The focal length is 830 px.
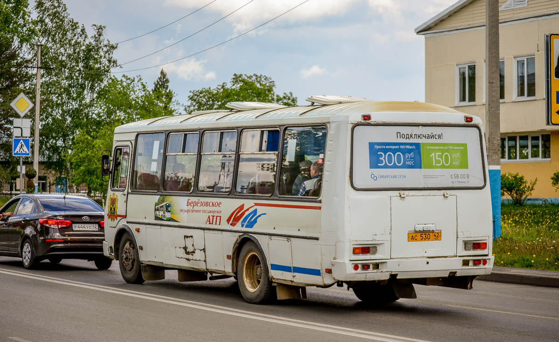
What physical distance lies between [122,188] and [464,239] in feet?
21.6

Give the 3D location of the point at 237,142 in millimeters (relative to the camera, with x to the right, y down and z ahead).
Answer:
(-606, -413, 11836)

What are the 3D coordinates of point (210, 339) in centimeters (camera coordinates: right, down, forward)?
(-69, 168, 825)

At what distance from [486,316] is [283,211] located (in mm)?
2828

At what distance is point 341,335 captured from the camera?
853cm

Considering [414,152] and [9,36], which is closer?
[414,152]

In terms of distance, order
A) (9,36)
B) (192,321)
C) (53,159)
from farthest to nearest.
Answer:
1. (53,159)
2. (9,36)
3. (192,321)

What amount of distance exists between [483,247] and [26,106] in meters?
24.7

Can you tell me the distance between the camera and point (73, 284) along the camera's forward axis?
1353 centimetres

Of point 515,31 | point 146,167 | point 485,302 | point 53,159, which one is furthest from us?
point 53,159

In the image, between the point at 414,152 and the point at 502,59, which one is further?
the point at 502,59

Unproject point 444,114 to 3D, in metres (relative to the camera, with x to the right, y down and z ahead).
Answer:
(2.11, -0.73, 10.61)

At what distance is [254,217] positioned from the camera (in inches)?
440

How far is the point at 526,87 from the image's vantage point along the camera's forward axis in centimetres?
3428

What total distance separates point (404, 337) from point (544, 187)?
27.5 meters

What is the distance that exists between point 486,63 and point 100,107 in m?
47.4

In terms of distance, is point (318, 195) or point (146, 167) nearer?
point (318, 195)

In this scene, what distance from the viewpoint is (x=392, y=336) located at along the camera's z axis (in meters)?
8.45

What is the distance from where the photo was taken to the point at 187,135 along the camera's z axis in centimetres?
1298

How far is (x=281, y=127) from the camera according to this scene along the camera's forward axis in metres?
11.0

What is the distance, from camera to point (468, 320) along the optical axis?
32.1 feet

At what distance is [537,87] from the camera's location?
3369cm

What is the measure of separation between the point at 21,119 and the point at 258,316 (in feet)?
75.0
